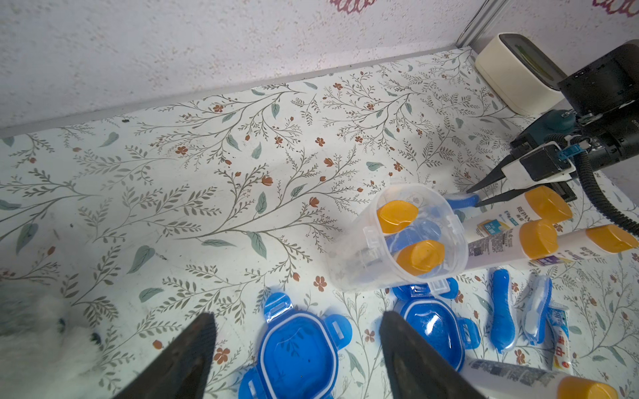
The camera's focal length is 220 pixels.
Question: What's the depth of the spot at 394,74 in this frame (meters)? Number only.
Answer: 0.493

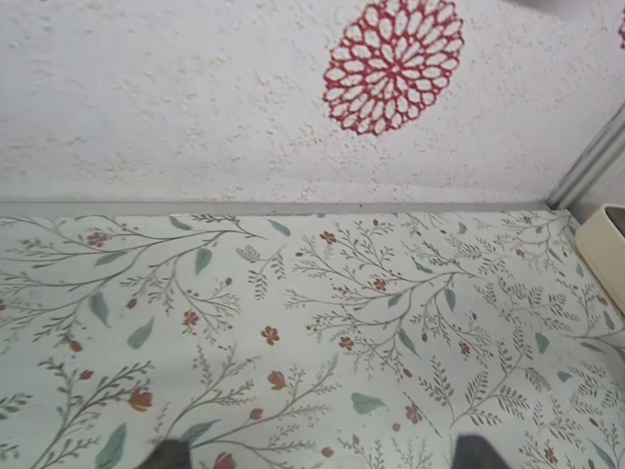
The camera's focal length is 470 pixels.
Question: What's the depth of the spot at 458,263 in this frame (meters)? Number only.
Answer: 0.587

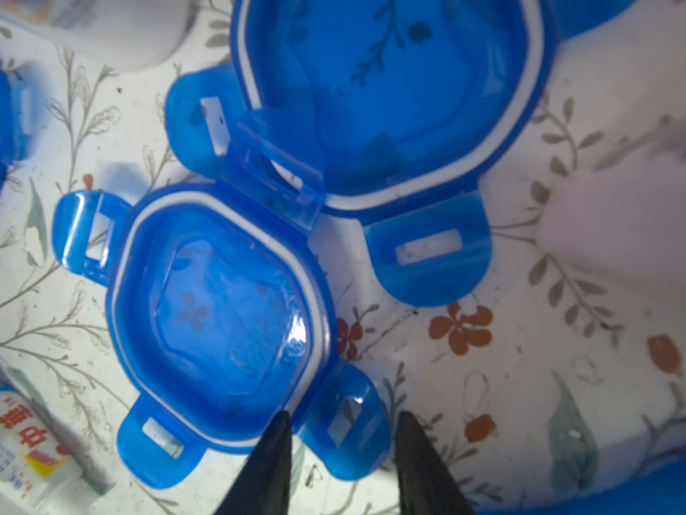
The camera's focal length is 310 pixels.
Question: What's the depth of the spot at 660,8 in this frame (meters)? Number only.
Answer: 0.071

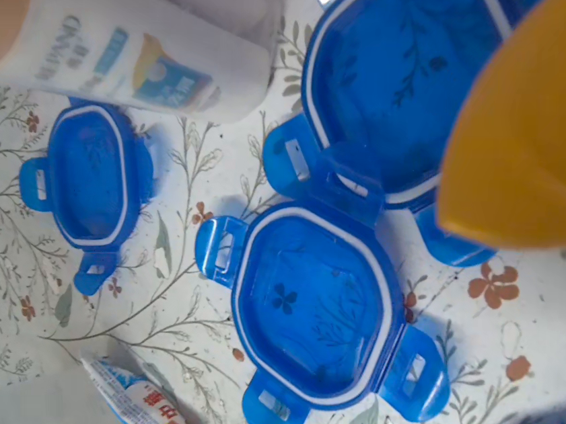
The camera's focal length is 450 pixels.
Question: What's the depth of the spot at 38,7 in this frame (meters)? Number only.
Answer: 0.128

